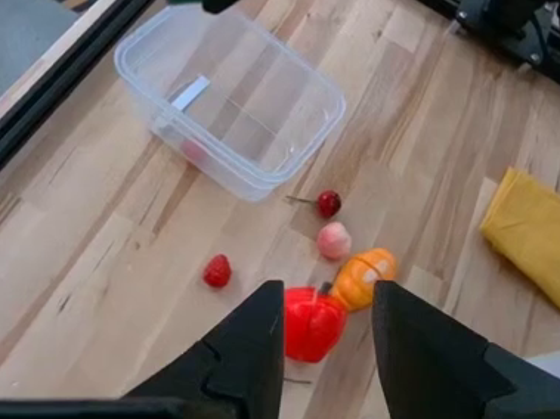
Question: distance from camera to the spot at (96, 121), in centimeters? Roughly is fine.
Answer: It's 44 cm away.

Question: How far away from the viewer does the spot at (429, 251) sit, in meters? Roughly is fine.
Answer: Its depth is about 0.47 m.

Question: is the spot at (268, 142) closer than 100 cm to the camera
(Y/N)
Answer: Y

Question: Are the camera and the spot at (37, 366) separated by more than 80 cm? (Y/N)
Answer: N

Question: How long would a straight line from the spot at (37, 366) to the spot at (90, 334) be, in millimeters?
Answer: It's about 42 mm.

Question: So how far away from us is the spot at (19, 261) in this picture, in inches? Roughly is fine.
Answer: Its depth is about 15 in.

